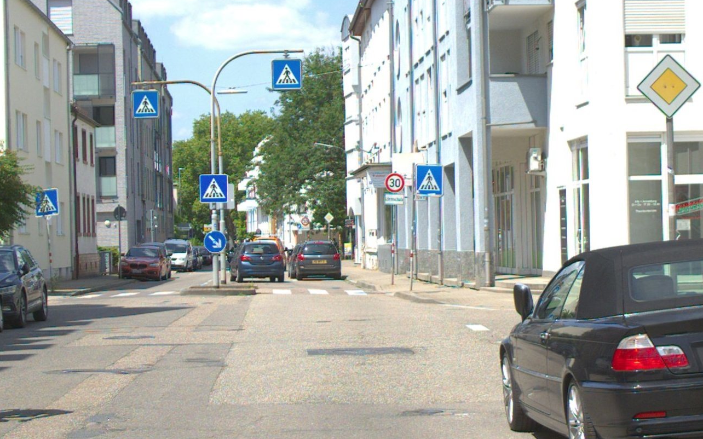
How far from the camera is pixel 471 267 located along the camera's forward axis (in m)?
53.8

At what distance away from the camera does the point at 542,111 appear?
45.9 m

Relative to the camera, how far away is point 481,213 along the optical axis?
163 ft

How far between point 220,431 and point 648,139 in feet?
89.1

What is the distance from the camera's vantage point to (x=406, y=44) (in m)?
72.1

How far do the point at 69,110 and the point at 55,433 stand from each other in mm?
57880

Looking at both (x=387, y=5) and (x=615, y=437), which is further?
(x=387, y=5)

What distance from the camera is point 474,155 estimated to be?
5007 cm

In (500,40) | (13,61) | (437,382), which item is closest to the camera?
(437,382)

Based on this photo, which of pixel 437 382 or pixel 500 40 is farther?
pixel 500 40

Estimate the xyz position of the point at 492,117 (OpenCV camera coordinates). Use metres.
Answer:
(3.43, -2.47, 45.94)

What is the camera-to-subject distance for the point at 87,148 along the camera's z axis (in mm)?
76718

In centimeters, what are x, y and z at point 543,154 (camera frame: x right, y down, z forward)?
(510, -172, 5016)

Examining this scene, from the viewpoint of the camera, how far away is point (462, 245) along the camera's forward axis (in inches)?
2119

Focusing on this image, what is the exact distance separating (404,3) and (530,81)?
88.5 ft

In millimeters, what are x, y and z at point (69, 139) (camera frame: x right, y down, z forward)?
(-10671, -3000, 70808)

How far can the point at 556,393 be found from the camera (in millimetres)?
12369

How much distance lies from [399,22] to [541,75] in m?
29.1

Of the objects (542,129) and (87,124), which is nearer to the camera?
(542,129)

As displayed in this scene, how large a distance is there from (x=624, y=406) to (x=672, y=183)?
31.4 metres

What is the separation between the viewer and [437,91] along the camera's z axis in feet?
197

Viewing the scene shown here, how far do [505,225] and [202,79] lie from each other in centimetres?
1386

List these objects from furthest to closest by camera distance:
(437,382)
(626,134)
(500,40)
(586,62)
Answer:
(500,40) → (586,62) → (626,134) → (437,382)
